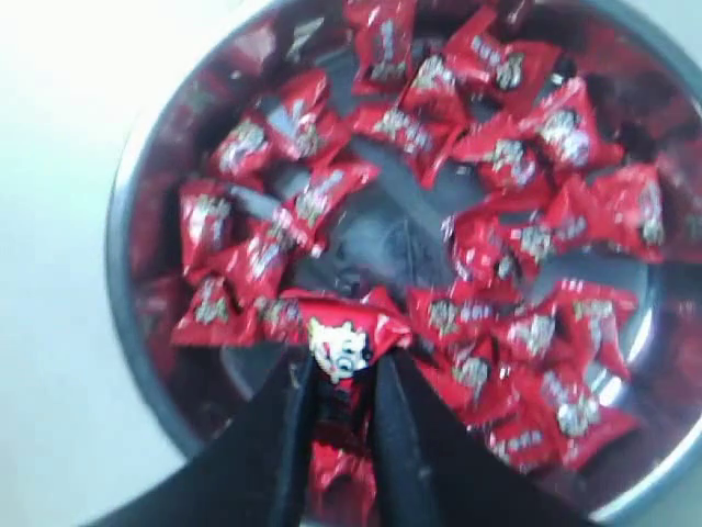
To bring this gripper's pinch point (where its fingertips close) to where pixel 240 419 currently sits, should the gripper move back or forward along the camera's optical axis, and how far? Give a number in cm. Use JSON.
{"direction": "back", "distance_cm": 3.5}

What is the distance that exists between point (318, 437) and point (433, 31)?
0.548ft

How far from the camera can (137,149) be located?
200mm

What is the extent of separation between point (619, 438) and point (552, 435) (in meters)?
0.023

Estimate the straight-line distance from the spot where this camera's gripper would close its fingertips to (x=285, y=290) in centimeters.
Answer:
11.2

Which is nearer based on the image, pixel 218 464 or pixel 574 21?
pixel 218 464

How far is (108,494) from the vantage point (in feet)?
0.800

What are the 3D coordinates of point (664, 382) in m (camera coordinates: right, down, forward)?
(0.113, 0.051, 0.196)

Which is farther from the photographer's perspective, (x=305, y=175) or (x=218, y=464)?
(x=305, y=175)

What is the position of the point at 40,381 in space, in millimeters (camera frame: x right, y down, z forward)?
(-139, 63, 245)

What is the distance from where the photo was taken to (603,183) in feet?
0.690

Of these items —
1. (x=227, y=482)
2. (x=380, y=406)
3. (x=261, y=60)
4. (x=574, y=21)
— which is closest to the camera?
(x=227, y=482)

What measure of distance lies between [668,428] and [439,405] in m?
0.139

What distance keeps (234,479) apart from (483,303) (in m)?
0.161

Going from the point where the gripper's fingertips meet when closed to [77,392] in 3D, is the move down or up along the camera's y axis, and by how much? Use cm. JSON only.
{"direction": "down", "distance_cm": 3.6}

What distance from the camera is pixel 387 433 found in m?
0.093

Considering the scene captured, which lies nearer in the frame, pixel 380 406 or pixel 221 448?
pixel 221 448

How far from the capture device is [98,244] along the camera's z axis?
242 mm

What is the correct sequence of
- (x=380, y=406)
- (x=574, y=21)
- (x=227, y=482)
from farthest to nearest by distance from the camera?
(x=574, y=21) → (x=380, y=406) → (x=227, y=482)

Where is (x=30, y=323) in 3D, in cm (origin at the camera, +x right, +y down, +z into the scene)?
(-14.3, 3.7, 24.5)

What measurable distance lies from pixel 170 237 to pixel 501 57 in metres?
0.149

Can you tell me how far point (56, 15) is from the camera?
0.798 ft

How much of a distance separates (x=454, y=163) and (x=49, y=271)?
0.607 feet

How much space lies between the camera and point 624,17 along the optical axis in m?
0.188

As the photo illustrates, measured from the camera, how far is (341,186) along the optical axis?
219 mm

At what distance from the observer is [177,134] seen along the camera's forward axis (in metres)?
0.213

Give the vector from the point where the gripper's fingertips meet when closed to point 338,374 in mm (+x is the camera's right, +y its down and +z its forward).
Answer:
(-2, -5, -11)
